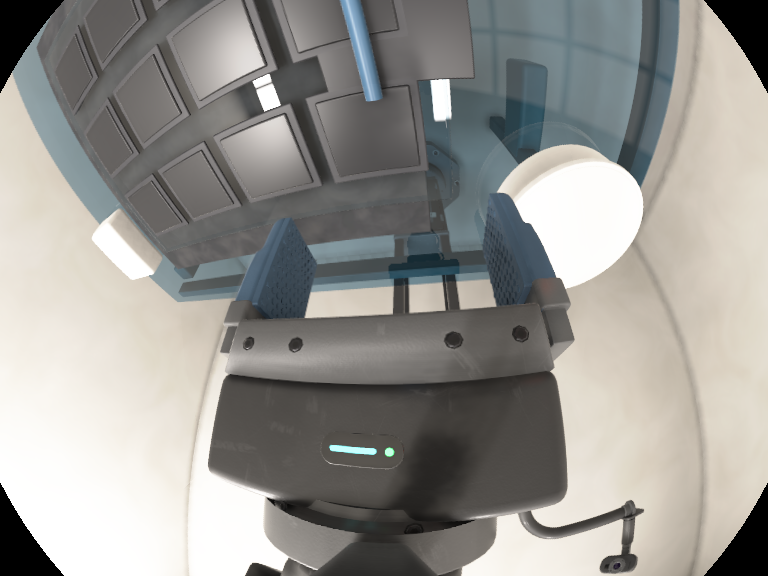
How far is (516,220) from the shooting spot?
3.58 inches

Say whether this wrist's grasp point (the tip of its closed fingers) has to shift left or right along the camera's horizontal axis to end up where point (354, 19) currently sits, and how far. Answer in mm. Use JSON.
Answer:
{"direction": "left", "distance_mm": 27}

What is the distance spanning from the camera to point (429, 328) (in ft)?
0.215

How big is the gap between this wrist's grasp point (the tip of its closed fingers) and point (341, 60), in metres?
0.185

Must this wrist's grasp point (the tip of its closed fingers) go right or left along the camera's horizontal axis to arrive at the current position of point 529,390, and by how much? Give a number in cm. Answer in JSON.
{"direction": "right", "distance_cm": 3.0}

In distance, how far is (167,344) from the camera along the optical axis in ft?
3.095

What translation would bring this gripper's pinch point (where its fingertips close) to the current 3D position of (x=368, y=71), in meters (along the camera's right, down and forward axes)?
(-0.017, -0.156, 0.038)

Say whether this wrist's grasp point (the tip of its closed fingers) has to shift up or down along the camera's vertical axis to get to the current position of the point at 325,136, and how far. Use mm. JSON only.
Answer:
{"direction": "up", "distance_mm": 129}

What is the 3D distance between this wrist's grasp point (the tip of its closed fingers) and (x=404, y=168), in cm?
17.3

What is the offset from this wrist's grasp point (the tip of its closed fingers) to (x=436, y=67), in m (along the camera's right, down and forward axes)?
(0.043, -0.169, 0.042)

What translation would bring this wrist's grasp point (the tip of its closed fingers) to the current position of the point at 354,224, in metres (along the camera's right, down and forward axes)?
(-0.045, -0.060, 0.227)

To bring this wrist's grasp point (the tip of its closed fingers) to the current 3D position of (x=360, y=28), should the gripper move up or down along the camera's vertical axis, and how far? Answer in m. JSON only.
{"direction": "up", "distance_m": 0.180}

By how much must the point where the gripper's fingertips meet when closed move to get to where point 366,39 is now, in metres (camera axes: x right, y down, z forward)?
(-0.018, -0.175, 0.015)

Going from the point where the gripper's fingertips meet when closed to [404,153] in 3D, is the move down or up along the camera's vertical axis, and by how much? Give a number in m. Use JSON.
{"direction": "up", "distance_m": 0.113}

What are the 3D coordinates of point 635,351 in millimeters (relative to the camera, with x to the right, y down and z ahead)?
(1244, 314, 823)

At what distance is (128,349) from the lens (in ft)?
2.331

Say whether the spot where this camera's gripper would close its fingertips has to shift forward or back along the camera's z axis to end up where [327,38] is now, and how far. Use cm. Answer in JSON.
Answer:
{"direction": "forward", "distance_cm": 1.8}

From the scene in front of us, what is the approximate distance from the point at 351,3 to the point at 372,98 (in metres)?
0.094
